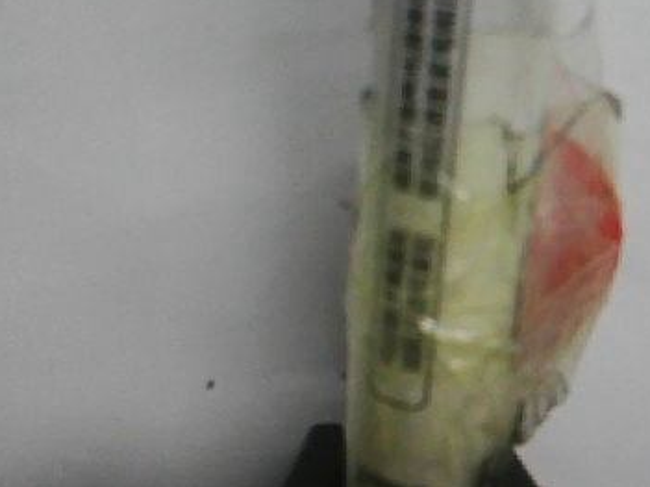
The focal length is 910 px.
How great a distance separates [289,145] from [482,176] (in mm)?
44

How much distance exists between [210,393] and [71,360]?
0.72 inches

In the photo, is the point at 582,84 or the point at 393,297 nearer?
the point at 393,297

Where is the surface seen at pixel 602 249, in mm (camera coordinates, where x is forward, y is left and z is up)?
(91, -28, -1)

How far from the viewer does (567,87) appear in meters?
0.096

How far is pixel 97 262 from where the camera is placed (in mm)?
118

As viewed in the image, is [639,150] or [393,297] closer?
[393,297]

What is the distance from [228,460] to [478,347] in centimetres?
5.9

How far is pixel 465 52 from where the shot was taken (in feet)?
0.224

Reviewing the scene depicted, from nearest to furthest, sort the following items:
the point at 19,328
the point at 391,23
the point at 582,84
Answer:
the point at 391,23 < the point at 582,84 < the point at 19,328

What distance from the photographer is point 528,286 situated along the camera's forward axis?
0.274 ft

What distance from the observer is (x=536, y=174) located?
7.8 centimetres

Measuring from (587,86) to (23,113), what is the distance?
2.60 inches

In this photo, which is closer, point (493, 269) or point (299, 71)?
point (493, 269)

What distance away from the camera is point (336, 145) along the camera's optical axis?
0.374 ft

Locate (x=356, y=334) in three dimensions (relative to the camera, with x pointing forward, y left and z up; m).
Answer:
(0.083, -0.003, -0.008)

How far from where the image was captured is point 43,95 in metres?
0.111

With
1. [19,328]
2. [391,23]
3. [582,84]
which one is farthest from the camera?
[19,328]

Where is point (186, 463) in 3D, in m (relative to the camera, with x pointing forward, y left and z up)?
(0.128, 0.019, -0.030)

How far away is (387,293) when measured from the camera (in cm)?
7.8

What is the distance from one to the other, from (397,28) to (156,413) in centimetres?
7.4

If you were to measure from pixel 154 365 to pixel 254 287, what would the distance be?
0.017 m

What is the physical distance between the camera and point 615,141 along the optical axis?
0.104m
